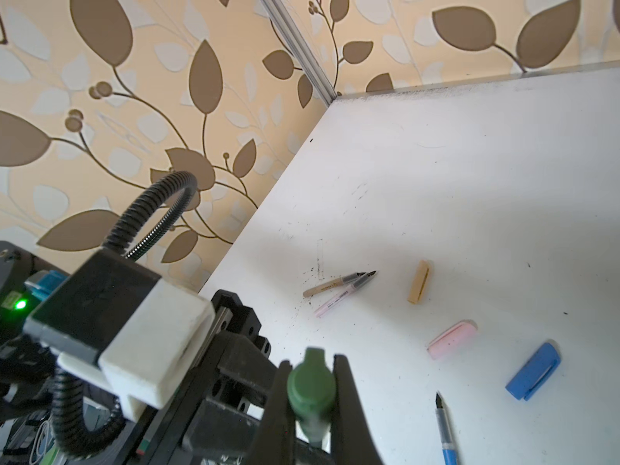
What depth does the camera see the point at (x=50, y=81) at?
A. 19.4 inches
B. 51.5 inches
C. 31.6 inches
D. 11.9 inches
A. 19.4 inches

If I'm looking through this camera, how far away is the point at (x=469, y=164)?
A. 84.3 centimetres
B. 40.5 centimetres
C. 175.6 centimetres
B. 40.5 centimetres

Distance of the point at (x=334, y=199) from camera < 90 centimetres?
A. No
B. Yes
B. Yes

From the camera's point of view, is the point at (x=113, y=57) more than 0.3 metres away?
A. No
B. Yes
B. Yes

